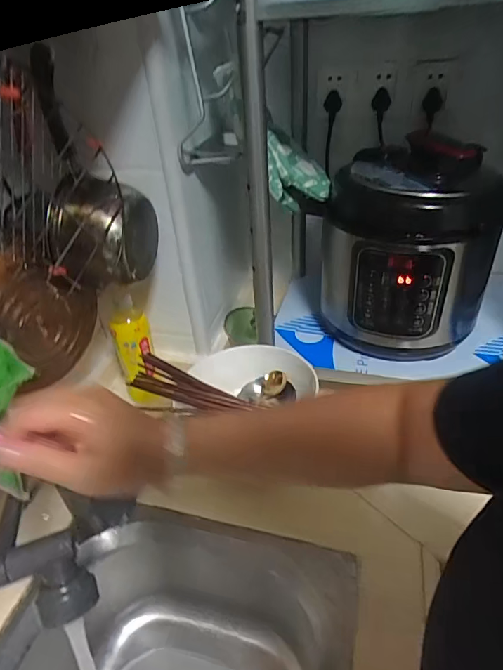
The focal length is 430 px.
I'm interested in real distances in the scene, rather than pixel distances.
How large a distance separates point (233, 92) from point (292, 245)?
0.292m

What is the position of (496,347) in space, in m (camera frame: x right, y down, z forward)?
(0.428, 0.022, 0.750)

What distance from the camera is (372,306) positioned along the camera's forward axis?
2.147 feet

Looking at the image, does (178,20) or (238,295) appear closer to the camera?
(178,20)

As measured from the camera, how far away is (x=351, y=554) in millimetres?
555

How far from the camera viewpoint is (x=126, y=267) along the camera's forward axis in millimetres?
566

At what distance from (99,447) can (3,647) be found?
41.8 centimetres

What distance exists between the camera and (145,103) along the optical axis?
0.591 m

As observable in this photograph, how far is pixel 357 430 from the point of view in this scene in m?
0.340

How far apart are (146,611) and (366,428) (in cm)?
54.7

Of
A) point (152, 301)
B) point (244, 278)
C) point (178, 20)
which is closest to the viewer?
point (178, 20)

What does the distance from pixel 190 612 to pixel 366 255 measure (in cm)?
61.4

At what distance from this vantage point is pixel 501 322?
80.2cm

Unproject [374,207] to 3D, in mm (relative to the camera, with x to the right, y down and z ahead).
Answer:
(176, -183, 614)

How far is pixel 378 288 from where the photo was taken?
0.635 metres

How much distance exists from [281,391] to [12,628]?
45.0cm

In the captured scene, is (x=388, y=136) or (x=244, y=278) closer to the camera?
(x=388, y=136)

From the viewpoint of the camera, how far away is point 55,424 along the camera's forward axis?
0.271 meters

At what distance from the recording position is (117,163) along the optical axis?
65.7cm

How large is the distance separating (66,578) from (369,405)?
291 mm

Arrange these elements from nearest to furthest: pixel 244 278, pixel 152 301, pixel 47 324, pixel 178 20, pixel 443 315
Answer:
pixel 178 20 < pixel 47 324 < pixel 443 315 < pixel 152 301 < pixel 244 278

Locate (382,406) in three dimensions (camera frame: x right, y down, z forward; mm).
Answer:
(107, 58, 350)

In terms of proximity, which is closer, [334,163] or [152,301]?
[152,301]
